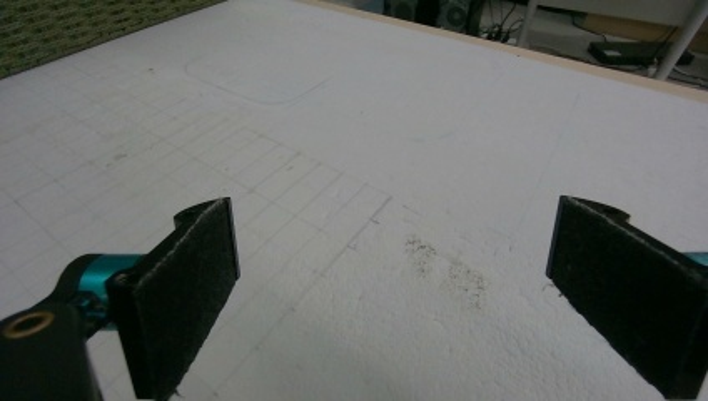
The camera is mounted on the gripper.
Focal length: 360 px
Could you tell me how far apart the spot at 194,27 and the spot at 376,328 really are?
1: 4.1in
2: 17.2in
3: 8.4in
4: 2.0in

2: 17.2in

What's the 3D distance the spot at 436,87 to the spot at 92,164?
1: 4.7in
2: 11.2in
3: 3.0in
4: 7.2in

2: 11.2in

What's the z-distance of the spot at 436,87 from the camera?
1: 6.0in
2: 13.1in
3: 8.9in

2: 13.1in

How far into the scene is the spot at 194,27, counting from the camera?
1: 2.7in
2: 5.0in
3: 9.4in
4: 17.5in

4: 17.5in

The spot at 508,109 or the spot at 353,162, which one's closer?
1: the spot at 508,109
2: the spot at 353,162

2: the spot at 353,162

